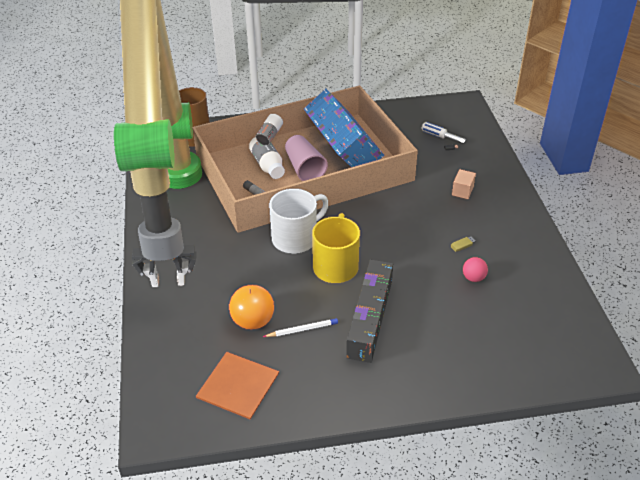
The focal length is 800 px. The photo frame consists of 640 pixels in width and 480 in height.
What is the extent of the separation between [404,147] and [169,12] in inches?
91.31

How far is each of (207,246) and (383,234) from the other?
1.082 ft

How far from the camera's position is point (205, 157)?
1592mm

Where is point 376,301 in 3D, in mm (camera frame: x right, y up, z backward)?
(93, -101, -1312)

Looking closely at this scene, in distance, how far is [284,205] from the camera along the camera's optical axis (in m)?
1.49

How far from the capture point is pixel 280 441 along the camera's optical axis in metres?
1.18

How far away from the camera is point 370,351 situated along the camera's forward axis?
1.26 m

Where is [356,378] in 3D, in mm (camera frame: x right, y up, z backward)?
(58, -218, -1258)

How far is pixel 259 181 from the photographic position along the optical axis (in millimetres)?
1614

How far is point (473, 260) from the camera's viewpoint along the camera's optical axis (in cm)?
138.7

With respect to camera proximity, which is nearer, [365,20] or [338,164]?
[338,164]

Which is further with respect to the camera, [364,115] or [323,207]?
[364,115]

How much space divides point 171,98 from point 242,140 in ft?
0.90

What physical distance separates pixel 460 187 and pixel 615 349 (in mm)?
436

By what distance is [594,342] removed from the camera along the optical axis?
1.31m

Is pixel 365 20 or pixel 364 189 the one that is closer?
pixel 364 189

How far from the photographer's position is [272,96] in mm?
3088
